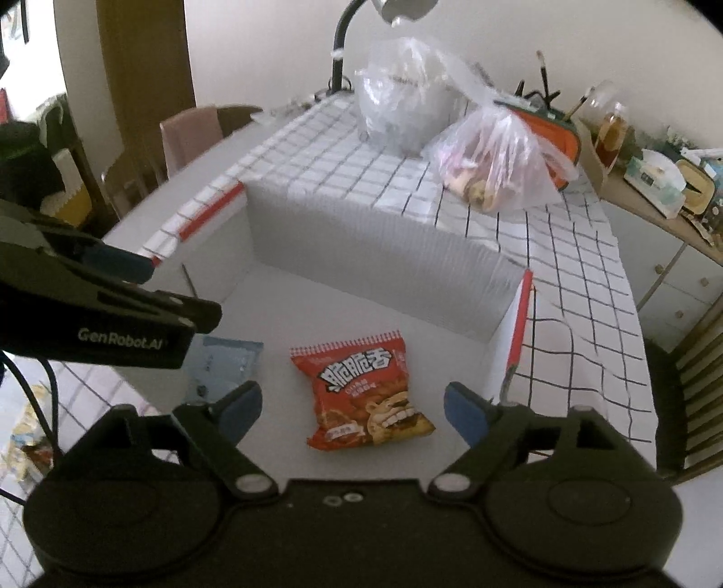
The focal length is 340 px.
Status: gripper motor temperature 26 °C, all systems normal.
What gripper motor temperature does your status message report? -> 26 °C
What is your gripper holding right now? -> Nothing
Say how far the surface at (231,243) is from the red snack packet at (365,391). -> Roughly 19.7 centimeters.
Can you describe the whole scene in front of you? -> I see an open white box with red edging on a table covered by a white cloth with a dark grid pattern, and inside it are a red snack packet and a pale blue packet. Behind the box are clear plastic bags, one of them filled with items, and a lamp. Around the table there are wooden chairs and a white cabinet with drawers.
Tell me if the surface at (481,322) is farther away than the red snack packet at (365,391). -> Yes.
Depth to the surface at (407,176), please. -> Roughly 52.1 centimeters.
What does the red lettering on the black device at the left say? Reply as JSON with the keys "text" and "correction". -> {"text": "GenRobot.AI", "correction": "The lettering is white, not red."}
